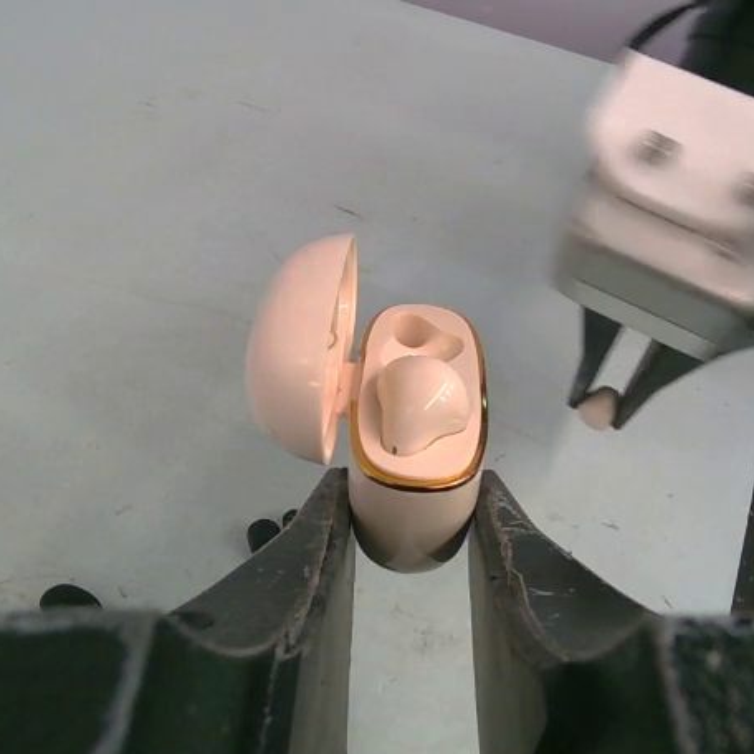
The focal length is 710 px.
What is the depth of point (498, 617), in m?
0.09
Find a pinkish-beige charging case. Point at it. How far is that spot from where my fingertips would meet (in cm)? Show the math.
Where the fingertips would meet: at (419, 483), depth ≈ 14.9 cm
Pinkish-beige charging case: at (409, 392), depth ≈ 10.9 cm
Forward = object depth - fingertip depth = 10.9 - 14.9 = -4.0 cm
Right of the fingertips ≈ -0.1 cm
Down from the fingertips ≈ -1.9 cm
Distance = sqrt(forward^2 + right^2 + down^2) = sqrt((-4.0)^2 + (-0.1)^2 + (-1.9)^2) = 4.4 cm
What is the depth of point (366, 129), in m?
0.51
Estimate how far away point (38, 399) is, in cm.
32.5
